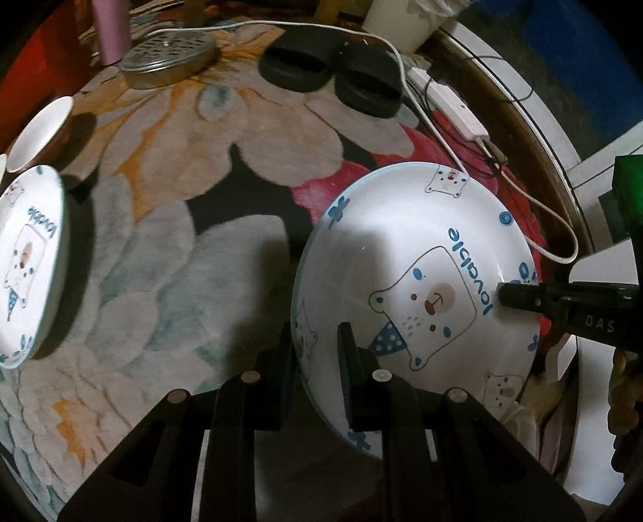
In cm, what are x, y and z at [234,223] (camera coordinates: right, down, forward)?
(-6.7, -3.5, 18.3)

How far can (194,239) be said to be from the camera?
0.556ft

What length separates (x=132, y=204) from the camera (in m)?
0.159

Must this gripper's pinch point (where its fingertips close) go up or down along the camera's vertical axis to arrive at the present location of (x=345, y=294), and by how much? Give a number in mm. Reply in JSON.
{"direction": "up", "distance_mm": 21}

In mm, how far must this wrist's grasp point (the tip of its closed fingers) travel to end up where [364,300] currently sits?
29

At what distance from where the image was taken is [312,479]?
14.0 centimetres

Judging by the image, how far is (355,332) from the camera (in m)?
0.129

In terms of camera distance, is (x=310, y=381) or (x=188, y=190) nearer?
(x=310, y=381)

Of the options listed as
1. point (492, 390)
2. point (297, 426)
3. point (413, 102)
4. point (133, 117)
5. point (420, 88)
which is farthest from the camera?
point (420, 88)

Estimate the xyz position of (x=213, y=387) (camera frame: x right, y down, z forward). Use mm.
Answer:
(-74, 83, 146)

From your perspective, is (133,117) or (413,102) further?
(413,102)

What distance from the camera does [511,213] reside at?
329 mm

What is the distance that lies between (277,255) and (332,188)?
0.083 meters

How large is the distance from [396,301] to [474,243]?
2.97 inches

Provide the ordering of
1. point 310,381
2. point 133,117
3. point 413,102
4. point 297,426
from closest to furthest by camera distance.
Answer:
1. point 310,381
2. point 297,426
3. point 133,117
4. point 413,102

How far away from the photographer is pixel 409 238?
0.469 feet

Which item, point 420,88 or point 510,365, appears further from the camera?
point 420,88

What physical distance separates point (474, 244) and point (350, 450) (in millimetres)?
182

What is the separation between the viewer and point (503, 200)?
327 millimetres

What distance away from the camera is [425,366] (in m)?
0.130

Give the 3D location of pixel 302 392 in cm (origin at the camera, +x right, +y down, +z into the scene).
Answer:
(-1.3, 9.1, 16.3)

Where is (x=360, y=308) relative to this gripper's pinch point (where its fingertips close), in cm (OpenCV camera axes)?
(2.2, -1.3, 0.0)

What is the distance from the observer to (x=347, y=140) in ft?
0.800

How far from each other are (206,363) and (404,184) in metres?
0.173

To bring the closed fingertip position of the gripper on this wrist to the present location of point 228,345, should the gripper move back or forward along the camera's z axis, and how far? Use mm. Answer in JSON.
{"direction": "forward", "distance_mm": 27}

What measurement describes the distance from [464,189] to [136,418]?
0.283 metres

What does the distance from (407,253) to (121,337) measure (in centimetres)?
20.8
